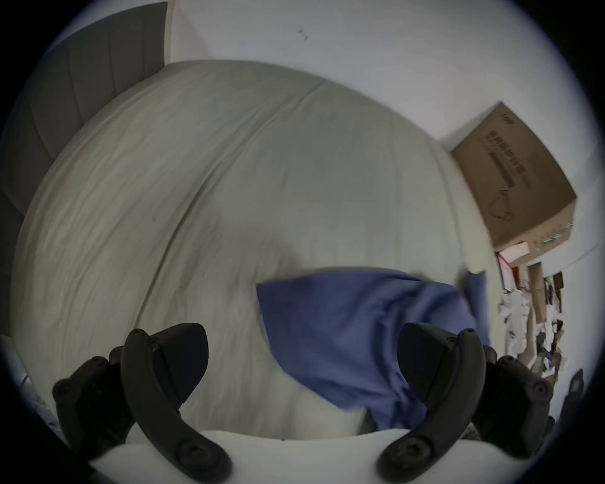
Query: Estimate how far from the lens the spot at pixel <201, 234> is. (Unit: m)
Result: 0.166 metres
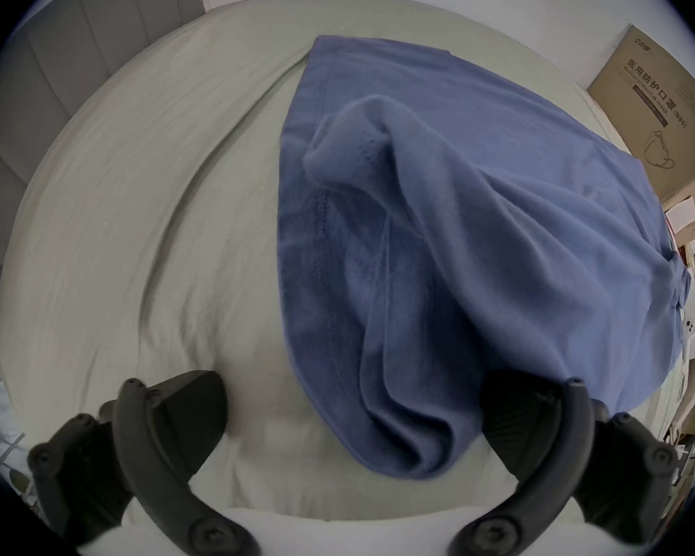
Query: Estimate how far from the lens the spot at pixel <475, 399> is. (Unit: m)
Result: 0.079 metres
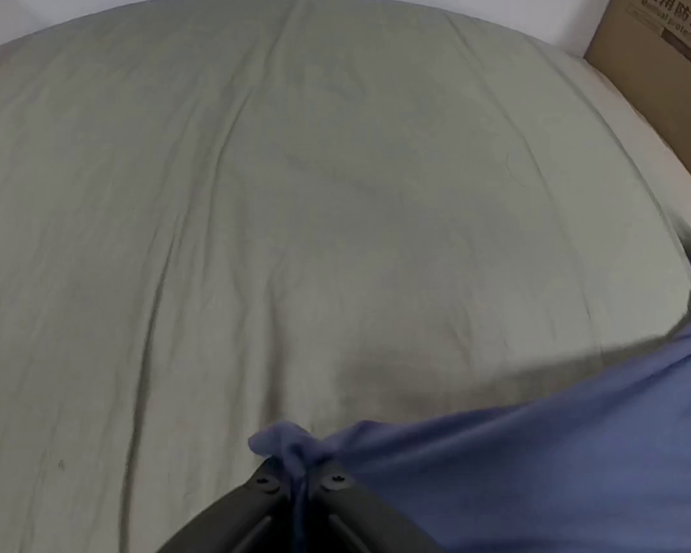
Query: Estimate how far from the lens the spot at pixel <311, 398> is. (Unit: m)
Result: 0.157 metres
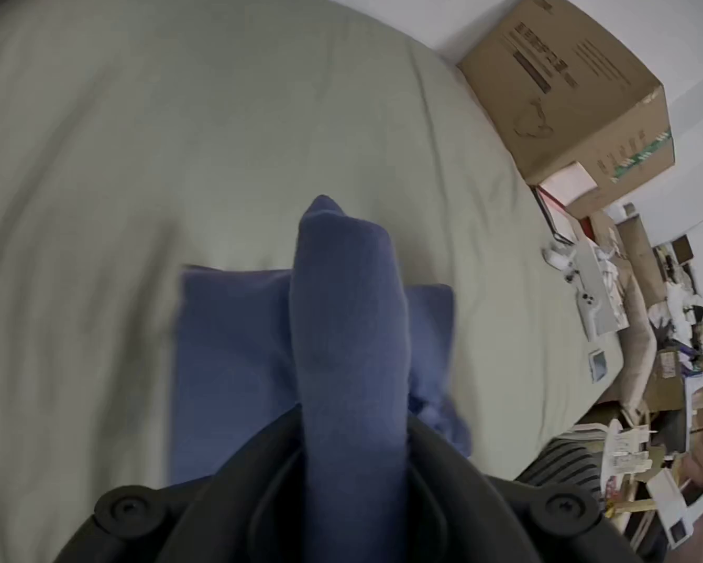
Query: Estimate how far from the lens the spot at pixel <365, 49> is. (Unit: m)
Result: 0.526 metres
